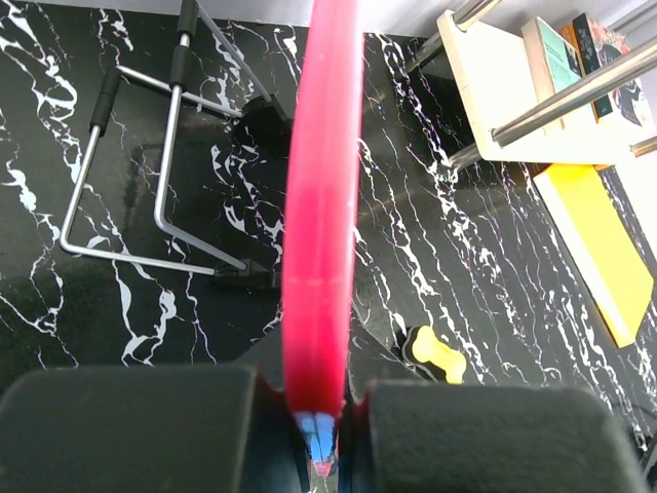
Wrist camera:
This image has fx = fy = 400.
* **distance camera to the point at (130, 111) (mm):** 310
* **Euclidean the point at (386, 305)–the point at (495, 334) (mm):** 174
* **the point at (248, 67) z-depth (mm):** 386
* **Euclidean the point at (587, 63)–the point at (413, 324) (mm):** 564
